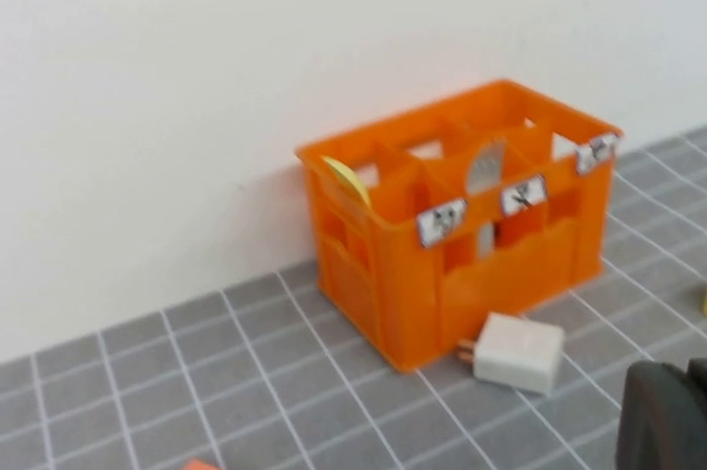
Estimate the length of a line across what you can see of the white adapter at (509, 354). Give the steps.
True span ≈ 4.9 cm
Opposite edges: (502, 384), (519, 317)
Apparent span = √((519 − 502)² + (384 − 317)²) = 69 px
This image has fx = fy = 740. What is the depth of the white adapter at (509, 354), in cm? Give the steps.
Distance from the camera = focal length × true span ÷ apparent span = 740 × 4.9 ÷ 69 = 52.6 cm
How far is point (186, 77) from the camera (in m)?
0.52
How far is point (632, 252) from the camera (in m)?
0.63
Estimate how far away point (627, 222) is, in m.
0.67
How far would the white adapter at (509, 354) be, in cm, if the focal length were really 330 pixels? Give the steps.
Distance from the camera = focal length × true span ÷ apparent span = 330 × 4.9 ÷ 69 = 23.4 cm
